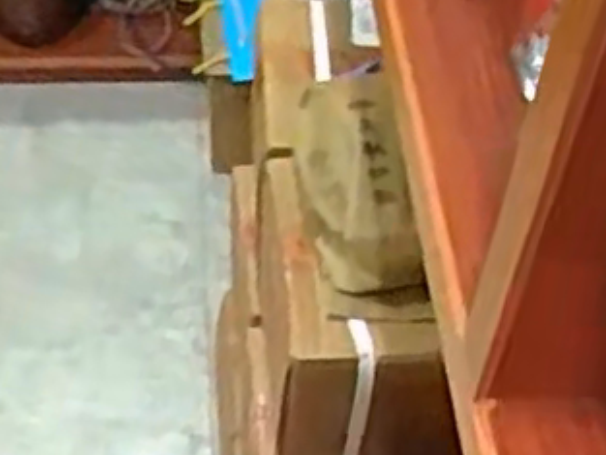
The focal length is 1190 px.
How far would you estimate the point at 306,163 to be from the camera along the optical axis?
1.027 meters

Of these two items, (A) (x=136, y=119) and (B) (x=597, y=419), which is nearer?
(B) (x=597, y=419)

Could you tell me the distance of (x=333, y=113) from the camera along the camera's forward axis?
1.032 m

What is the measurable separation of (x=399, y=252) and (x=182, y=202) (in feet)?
3.714

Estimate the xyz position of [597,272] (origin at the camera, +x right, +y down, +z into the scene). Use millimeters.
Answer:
(130, 20, 520)

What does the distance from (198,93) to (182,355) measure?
1.769 ft

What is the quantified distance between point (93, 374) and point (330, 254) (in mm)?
824

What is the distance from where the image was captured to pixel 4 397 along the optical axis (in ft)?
5.709

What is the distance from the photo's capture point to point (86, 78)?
2.143 metres

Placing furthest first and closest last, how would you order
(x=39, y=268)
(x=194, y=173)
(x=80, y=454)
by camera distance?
(x=194, y=173)
(x=39, y=268)
(x=80, y=454)

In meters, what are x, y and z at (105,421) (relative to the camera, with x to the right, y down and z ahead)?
(-0.281, 0.276, 1.721)

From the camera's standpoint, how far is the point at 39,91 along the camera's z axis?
213.1 centimetres

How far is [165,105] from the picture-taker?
2.124 metres

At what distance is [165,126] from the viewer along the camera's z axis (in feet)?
6.915

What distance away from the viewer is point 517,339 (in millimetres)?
550

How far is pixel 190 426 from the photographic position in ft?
5.698

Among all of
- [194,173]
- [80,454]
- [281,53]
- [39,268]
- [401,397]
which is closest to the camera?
[401,397]

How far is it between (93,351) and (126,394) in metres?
0.087

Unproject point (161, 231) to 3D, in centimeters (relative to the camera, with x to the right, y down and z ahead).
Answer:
(-23.6, 0.6, 200.9)

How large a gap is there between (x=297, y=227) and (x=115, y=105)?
1120 millimetres

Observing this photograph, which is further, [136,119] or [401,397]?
[136,119]

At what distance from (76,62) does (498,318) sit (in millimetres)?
1691

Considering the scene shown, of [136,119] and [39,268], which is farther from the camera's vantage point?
[136,119]
